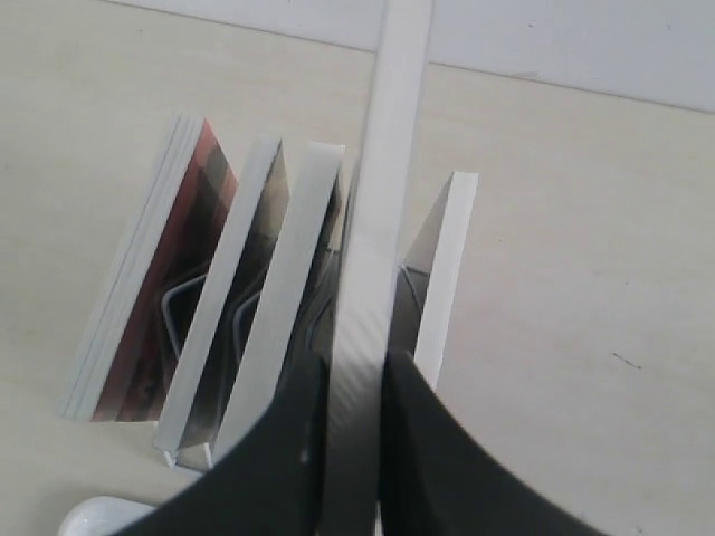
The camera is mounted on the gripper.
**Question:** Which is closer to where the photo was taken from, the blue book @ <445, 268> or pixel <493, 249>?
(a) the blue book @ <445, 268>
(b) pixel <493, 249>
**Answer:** a

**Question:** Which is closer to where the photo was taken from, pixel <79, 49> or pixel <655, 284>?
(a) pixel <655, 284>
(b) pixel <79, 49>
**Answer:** a

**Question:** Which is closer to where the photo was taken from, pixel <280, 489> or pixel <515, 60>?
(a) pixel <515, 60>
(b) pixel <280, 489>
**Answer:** b

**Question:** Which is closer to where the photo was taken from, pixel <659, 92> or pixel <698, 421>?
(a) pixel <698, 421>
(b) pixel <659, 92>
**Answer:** a

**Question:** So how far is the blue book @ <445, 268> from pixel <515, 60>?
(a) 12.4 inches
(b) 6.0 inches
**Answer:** a

